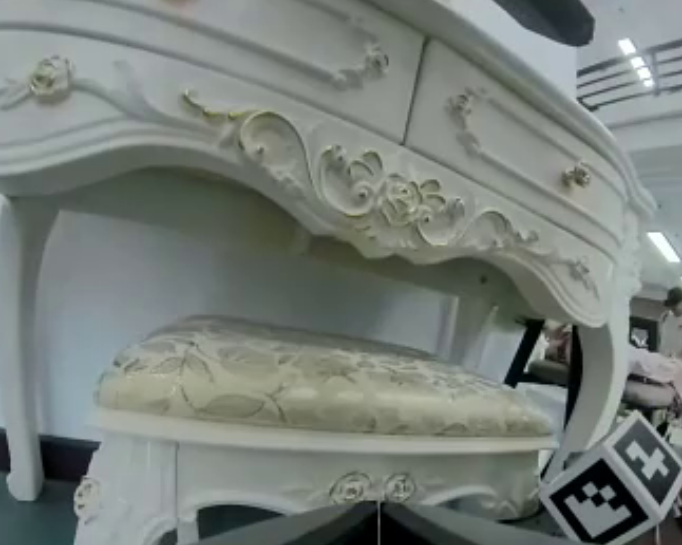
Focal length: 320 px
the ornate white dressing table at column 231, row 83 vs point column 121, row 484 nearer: point column 121, row 484
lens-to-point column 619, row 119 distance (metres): 2.220
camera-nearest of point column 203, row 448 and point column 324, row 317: point column 203, row 448
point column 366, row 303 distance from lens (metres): 0.706
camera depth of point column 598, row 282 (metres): 0.328
